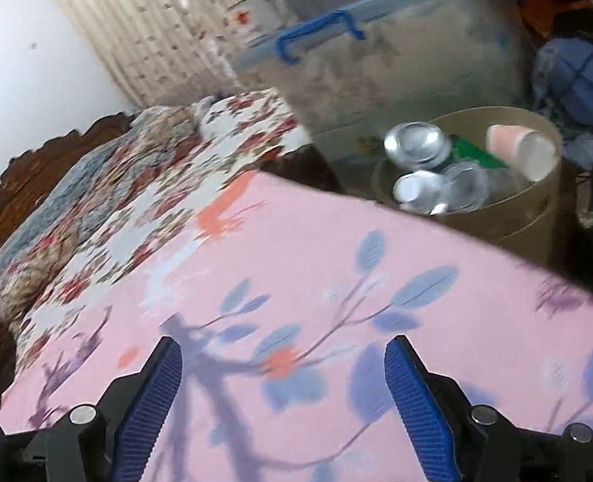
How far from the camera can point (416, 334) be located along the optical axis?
20.5 centimetres

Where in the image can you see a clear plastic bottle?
(465, 184)

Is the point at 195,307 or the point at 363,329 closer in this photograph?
the point at 363,329

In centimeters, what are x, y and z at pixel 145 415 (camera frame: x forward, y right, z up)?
(8.0, -3.9, -4.5)

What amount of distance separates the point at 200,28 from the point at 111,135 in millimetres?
1165

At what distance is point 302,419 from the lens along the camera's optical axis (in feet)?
0.646

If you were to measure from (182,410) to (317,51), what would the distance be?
52.5cm

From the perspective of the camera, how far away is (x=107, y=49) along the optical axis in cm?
198.6

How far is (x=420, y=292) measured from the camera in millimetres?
228

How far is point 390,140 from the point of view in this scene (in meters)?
0.355

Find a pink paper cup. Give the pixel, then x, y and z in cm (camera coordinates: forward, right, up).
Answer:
[519, 145], at (30.4, 22.4, 9.7)

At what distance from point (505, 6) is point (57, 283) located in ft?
5.194

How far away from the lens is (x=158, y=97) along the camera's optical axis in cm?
208.7

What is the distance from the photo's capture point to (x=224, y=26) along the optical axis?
138.7 cm

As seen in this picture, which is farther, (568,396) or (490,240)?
(490,240)

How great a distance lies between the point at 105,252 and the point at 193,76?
1140 mm

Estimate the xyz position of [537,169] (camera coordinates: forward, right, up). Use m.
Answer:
(0.299, 0.242, 0.074)

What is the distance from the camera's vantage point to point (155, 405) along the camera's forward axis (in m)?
0.088

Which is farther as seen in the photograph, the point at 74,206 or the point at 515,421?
the point at 74,206
